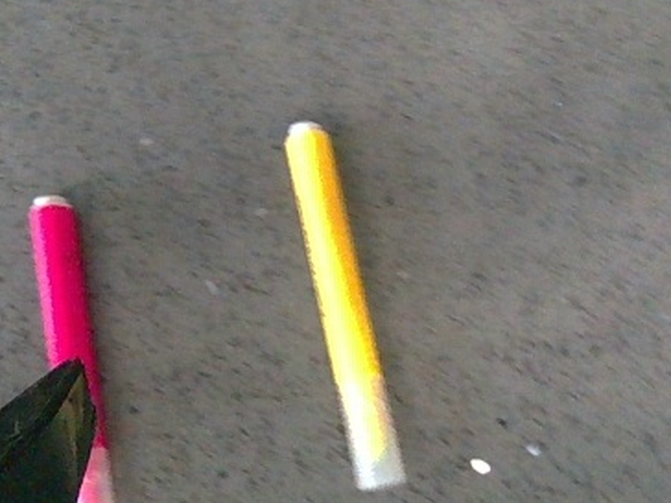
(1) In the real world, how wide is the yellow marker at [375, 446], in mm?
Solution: About 17 mm
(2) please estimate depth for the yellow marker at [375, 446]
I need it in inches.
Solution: About 9.7 in
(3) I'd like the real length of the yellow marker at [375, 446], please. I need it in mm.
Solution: About 134 mm
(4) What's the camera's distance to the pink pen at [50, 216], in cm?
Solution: About 28.3 cm
